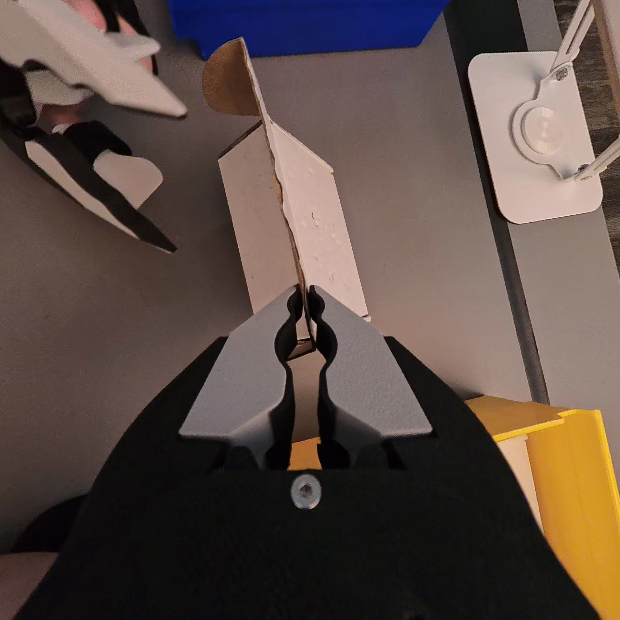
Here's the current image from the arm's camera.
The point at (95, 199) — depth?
Approx. 170mm

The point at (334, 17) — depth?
Approx. 265mm

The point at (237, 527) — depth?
Approx. 45mm

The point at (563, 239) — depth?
Approx. 344mm

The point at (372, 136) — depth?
Approx. 309mm

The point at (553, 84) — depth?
Approx. 348mm

